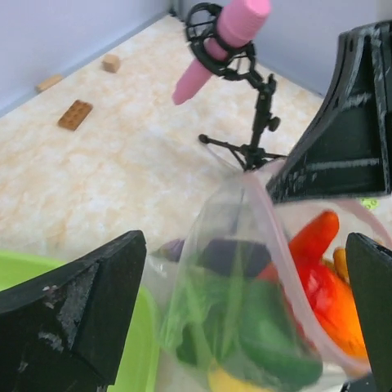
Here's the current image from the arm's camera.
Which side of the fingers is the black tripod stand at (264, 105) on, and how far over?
right by 28 millimeters

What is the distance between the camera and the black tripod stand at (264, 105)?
470 millimeters

